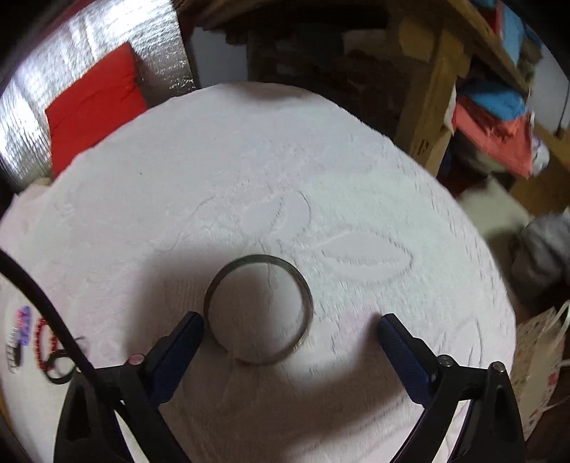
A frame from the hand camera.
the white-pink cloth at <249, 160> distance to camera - 0.191 m
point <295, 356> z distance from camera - 0.106 m
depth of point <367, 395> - 0.092 m
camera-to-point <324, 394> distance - 0.095 m
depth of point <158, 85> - 0.528 m
